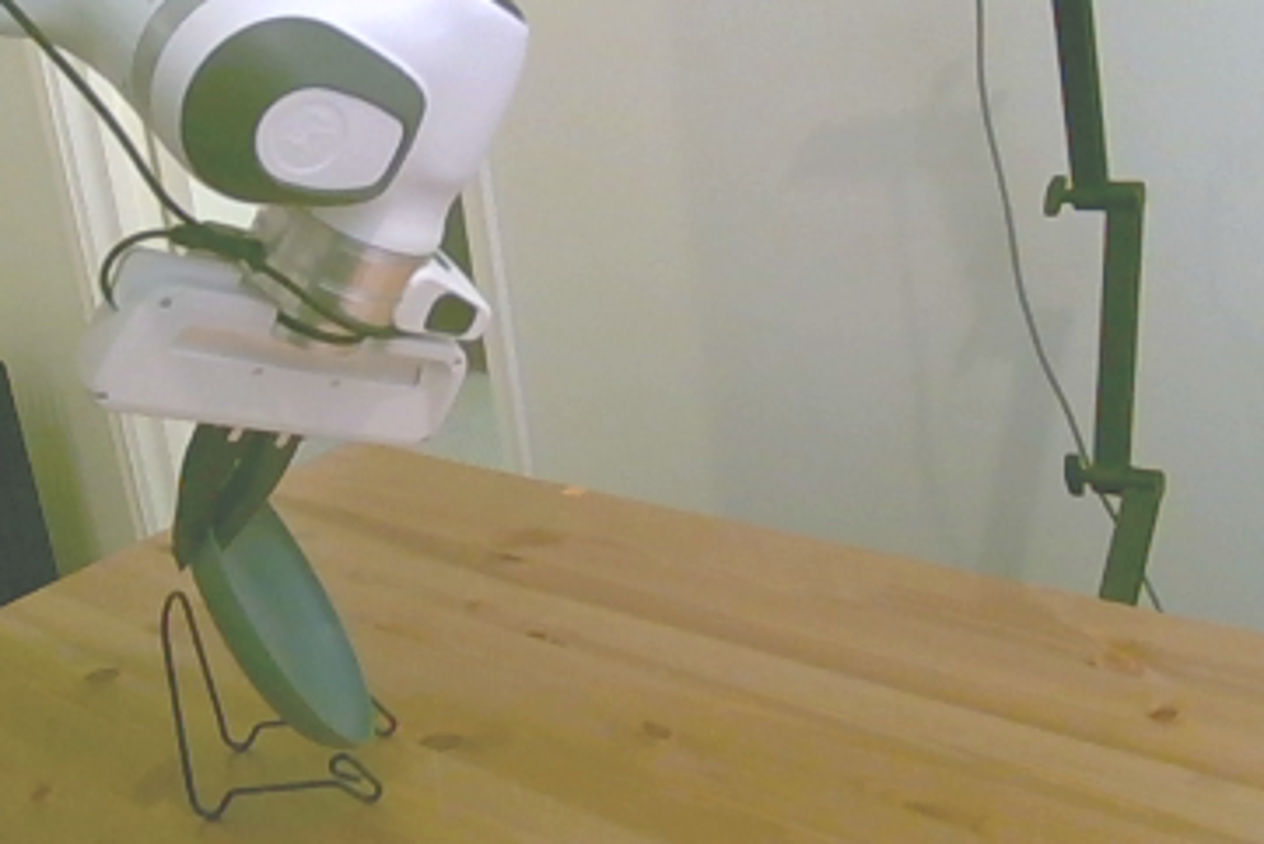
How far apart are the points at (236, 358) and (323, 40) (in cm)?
18.4
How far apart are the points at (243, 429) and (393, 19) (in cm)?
23.4
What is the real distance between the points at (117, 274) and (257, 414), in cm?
10.5
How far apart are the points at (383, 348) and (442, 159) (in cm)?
12.2
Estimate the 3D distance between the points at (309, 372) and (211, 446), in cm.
6.3
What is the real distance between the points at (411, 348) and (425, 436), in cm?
7.1
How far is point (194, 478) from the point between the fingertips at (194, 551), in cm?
4.9
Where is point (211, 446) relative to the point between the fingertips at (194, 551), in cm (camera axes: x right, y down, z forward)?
2.0, -6.1, -4.2
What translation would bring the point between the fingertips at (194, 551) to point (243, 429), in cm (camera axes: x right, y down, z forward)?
3.6, -7.0, -4.1
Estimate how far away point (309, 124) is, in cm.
56.7
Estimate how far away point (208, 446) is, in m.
0.705
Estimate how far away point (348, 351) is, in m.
0.703
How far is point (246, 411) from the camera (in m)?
0.688
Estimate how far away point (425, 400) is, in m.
0.743
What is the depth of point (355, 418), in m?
0.725
